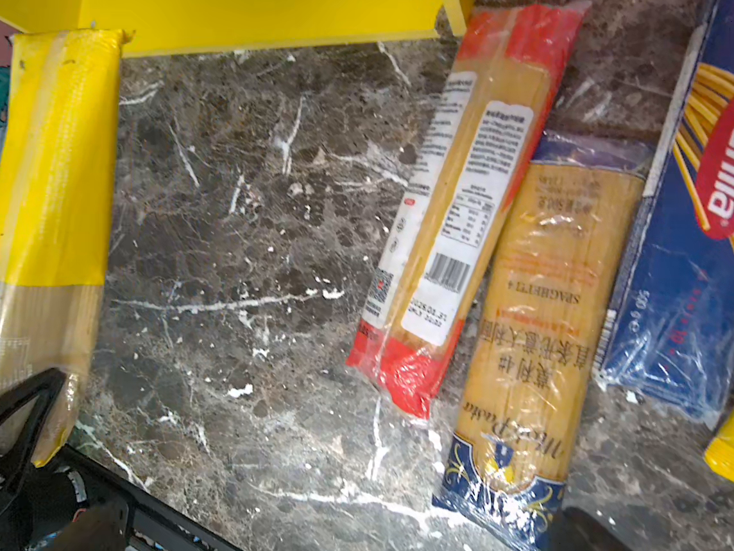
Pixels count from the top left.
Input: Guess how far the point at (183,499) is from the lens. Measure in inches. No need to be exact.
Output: 17
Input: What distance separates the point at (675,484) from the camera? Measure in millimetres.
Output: 292
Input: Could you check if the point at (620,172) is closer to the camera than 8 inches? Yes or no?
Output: no
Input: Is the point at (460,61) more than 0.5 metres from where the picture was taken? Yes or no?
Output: no
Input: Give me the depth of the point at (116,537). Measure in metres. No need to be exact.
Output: 0.09
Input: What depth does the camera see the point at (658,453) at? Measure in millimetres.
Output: 296
